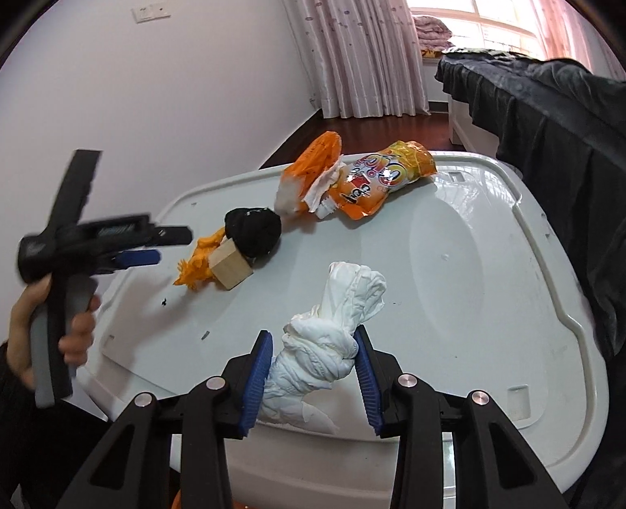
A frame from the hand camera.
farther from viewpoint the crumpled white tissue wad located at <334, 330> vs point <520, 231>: Point <520, 231>.
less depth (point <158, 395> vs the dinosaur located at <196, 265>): Point <158, 395>.
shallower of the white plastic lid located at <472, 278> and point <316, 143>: The white plastic lid located at <472, 278>.
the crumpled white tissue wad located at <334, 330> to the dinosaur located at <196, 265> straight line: 21.3 cm.
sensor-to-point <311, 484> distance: 10.8 cm.
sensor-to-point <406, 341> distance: 16.8 cm.
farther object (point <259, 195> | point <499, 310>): Point <259, 195>.
